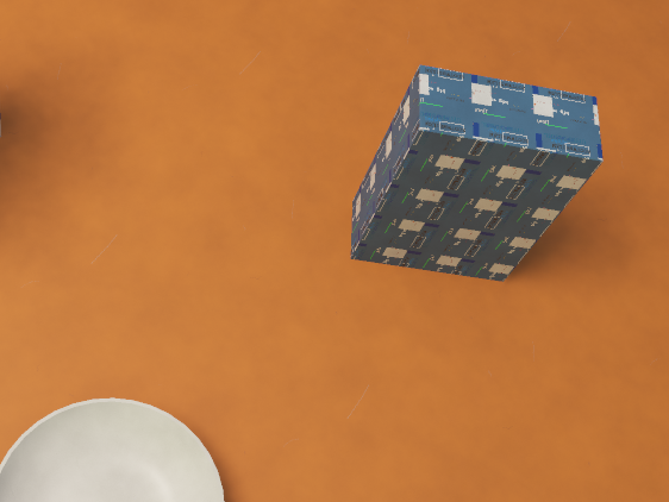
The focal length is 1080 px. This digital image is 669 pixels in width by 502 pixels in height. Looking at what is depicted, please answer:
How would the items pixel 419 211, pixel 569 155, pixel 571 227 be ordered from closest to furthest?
pixel 569 155 → pixel 419 211 → pixel 571 227

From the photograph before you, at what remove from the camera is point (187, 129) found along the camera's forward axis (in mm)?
1076

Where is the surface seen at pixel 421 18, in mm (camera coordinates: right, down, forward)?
(99, -264, 1220)

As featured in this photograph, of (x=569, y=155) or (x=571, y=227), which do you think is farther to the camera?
(x=571, y=227)

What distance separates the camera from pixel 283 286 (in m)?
1.018

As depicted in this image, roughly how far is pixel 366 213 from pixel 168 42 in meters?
0.295

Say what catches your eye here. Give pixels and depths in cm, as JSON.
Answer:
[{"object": "box", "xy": [473, 174], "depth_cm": 91.1}]

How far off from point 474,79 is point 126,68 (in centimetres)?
38.5

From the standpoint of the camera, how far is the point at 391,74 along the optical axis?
1.171 metres

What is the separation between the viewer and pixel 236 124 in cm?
109.2

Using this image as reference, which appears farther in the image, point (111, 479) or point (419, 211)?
point (419, 211)

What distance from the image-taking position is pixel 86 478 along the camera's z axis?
887 millimetres

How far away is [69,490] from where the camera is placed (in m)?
0.879

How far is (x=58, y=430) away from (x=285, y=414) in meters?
0.197

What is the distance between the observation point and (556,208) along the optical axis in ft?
3.129

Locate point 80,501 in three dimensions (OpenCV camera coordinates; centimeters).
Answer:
(-20.7, 20.4, 87.7)

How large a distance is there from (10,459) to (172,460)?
13.1 cm

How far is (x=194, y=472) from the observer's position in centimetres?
89.2
